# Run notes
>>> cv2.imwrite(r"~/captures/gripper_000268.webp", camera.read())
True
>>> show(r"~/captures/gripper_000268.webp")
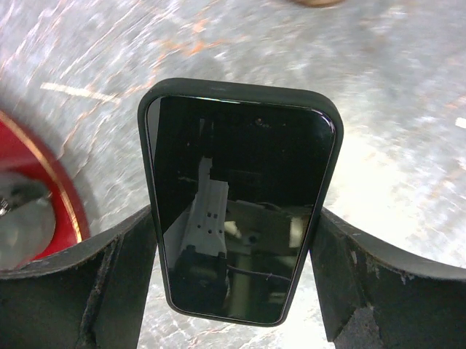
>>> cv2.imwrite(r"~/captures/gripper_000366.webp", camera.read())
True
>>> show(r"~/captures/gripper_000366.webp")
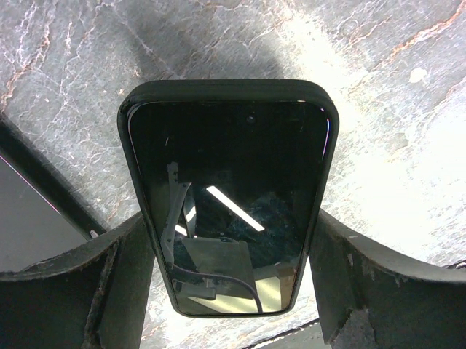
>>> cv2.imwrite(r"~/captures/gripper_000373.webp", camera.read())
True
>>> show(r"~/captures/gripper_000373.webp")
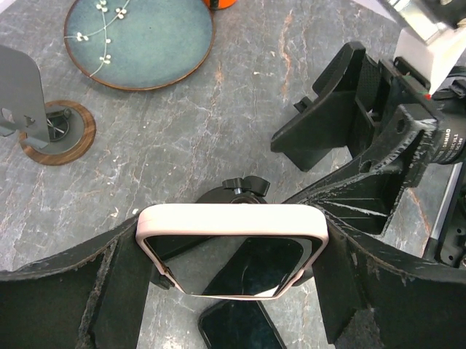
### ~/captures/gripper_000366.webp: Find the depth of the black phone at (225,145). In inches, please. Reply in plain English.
I'd estimate 3.9 in.

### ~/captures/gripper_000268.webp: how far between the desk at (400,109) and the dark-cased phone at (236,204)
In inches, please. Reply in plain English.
6.9 in or so.

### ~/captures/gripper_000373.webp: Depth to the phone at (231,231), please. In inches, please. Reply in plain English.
The depth is 4.1 in.

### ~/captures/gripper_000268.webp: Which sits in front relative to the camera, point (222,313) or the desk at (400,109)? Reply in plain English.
I'd say point (222,313).

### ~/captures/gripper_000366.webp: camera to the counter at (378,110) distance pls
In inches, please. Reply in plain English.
The counter at (378,110) sits about 5.5 in away.

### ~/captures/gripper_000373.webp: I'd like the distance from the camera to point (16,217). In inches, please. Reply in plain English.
About 13.4 in from the camera.

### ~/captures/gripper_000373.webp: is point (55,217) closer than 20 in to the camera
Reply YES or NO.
YES

